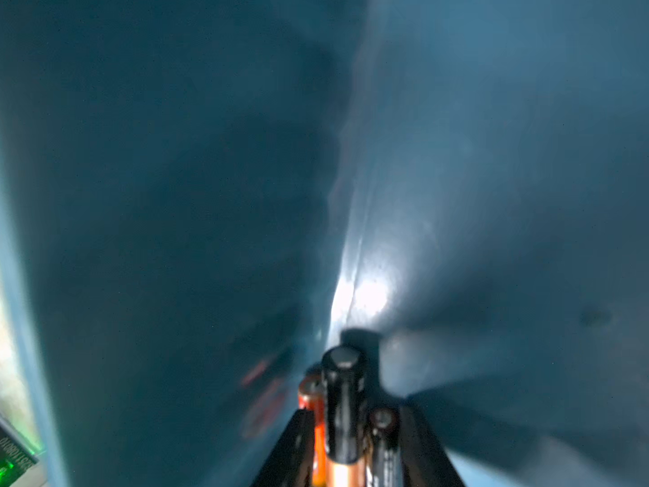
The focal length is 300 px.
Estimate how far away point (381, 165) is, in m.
0.07
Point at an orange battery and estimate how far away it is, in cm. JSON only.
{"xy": [312, 397], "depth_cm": 9.8}
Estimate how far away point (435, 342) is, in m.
0.08
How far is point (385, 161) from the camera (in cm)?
7.3
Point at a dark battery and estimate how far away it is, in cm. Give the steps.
Position in the image: (344, 364)
Edges: (326, 425), (365, 425)
Size in pixels = 365 − 326 = 39 px
Real size ≈ 1.2 cm
Depth = focal length × real size / size in pixels = 300 × 1.2 / 39 = 9.2 cm
